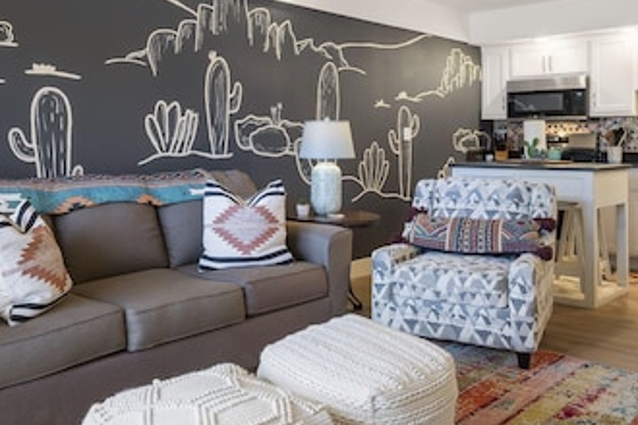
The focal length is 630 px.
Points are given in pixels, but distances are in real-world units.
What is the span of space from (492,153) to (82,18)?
15.0 ft

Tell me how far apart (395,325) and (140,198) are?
5.06 ft

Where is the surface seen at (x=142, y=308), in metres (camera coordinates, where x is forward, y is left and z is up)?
(2.58, 0.73, -0.39)

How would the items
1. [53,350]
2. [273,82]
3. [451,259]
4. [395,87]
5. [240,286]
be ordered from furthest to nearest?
[395,87] → [273,82] → [451,259] → [240,286] → [53,350]

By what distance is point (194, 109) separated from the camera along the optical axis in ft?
12.9

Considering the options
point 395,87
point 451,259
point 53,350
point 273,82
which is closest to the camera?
point 53,350

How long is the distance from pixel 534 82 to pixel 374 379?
489 centimetres

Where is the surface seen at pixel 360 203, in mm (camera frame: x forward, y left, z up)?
(5274, -327, 84)

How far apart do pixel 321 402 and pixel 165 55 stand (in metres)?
2.45

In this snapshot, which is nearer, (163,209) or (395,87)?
(163,209)

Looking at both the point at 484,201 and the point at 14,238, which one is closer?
the point at 14,238

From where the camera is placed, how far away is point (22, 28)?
3.06 meters

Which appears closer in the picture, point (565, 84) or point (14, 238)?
point (14, 238)

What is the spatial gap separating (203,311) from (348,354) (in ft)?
2.60

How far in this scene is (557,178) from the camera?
14.9 feet

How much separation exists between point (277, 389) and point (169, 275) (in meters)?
1.30

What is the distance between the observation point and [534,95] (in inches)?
246

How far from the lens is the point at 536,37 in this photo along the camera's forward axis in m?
6.07

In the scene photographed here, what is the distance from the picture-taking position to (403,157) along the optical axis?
224 inches

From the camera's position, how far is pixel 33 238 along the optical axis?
248 cm

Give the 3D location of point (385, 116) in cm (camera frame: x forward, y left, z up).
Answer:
(546, -56, 83)

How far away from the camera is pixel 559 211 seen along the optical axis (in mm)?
4714

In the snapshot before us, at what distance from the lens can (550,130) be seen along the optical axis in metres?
6.57
